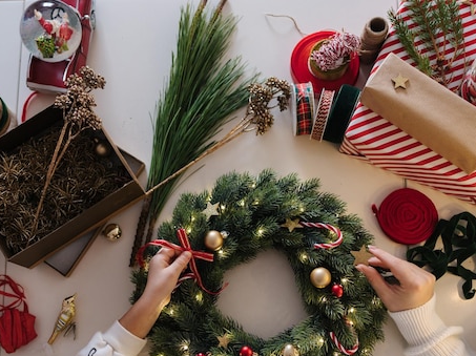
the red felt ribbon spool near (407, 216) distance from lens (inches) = 52.2
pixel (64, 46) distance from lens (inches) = 51.3
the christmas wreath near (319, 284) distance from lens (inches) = 48.8
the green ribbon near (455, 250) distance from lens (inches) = 51.6
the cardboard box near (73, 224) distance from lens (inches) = 49.0
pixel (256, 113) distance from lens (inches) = 50.9
